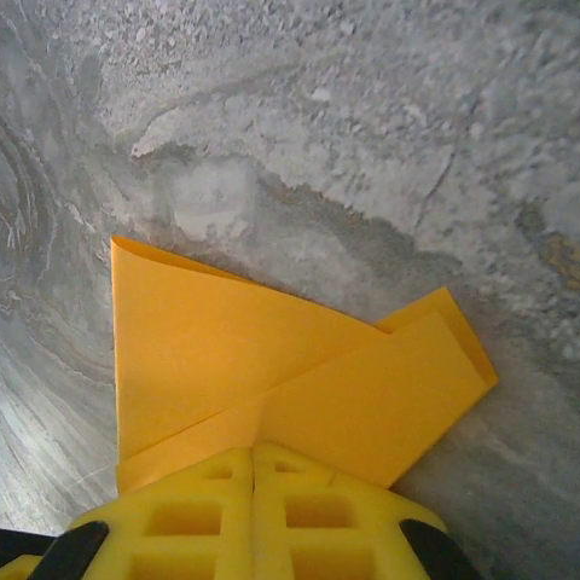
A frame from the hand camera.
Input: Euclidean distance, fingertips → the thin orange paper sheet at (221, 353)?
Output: The gap is 24 mm.
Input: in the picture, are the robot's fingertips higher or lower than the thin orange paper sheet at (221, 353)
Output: In the picture, the robot's fingertips appear lower than the thin orange paper sheet at (221, 353).
